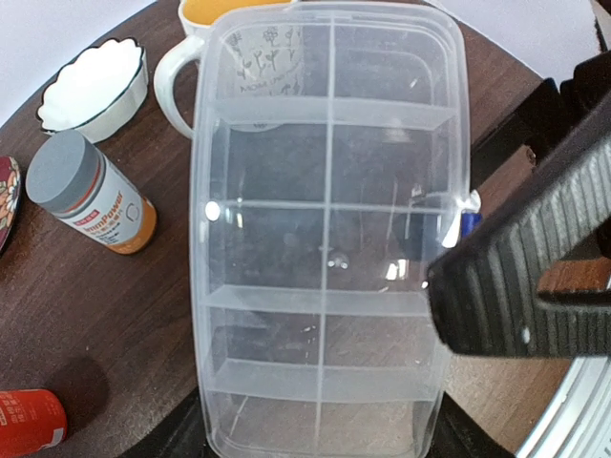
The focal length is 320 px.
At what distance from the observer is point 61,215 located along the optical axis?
155mm

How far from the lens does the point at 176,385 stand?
208 millimetres

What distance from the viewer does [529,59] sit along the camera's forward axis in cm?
32.2

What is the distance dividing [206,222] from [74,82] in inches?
14.56

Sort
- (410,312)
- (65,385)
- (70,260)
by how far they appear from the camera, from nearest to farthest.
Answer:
(410,312)
(65,385)
(70,260)

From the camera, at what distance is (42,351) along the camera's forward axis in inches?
8.26

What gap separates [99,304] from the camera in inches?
8.90

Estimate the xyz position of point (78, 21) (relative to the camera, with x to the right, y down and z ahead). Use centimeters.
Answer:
(-35.5, -32.8, 31.8)

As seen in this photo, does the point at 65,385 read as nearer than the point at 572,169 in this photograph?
No

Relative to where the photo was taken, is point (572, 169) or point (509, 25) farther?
point (509, 25)

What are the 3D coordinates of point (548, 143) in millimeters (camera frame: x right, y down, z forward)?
(80, -32, 86)

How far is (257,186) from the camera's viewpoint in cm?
8.3

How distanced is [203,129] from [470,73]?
35.4cm

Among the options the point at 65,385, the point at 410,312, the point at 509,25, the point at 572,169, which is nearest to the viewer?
the point at 572,169

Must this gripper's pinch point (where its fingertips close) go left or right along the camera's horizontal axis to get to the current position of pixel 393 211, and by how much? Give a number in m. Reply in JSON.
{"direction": "right", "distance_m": 0.019}

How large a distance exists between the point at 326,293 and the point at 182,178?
22.9cm

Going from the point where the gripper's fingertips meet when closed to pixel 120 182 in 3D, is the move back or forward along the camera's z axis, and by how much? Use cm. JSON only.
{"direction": "forward", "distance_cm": 9.6}

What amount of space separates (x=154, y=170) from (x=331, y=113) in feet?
0.801

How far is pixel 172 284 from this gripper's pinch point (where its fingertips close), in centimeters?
17.9

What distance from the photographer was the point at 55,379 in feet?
0.665

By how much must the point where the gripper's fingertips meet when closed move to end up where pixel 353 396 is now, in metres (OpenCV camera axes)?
(0.009, -0.014, -0.020)

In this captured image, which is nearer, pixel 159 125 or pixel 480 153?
pixel 480 153

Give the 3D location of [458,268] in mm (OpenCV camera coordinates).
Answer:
(19, 4, 38)

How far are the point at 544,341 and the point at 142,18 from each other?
0.550m

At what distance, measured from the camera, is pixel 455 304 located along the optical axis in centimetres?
3.9

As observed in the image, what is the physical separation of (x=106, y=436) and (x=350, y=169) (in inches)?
10.88

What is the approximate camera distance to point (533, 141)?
91 millimetres
